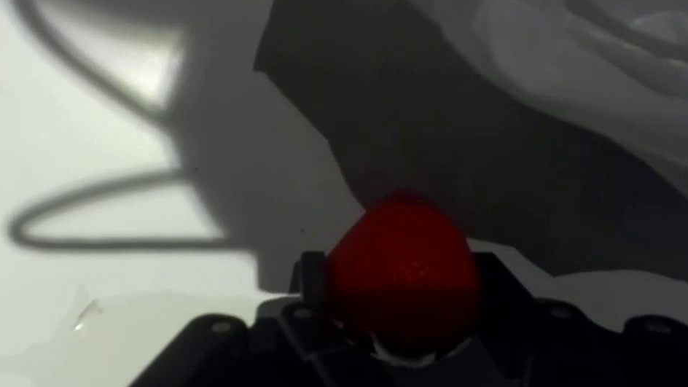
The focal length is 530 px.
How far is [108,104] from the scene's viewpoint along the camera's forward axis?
15.9cm

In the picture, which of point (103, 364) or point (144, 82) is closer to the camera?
point (144, 82)

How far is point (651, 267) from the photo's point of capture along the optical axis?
193 mm

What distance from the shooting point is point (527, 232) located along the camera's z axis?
7.28 inches

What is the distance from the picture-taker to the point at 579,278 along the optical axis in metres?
0.192

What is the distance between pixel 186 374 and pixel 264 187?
82mm

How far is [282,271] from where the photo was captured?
0.596 ft

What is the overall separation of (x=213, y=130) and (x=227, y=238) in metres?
0.037

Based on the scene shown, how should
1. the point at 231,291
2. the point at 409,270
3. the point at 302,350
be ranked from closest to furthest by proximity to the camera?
the point at 302,350
the point at 409,270
the point at 231,291

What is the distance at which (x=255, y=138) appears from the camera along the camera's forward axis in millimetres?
167

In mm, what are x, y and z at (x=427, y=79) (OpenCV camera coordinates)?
(25, -34, 165)

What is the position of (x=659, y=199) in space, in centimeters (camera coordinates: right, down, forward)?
(10.3, 0.2, 18.5)

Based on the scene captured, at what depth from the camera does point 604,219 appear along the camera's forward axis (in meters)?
0.186

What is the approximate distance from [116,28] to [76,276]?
84mm

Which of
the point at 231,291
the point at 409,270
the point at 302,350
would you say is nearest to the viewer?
the point at 302,350

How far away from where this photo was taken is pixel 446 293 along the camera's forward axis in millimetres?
139

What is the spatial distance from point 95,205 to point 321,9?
0.095 m

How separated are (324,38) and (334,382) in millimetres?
103

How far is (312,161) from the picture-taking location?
0.170 metres

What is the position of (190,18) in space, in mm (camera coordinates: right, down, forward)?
(-45, -51, 154)

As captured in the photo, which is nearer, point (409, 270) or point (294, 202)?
point (409, 270)

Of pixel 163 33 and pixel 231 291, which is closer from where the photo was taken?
pixel 163 33
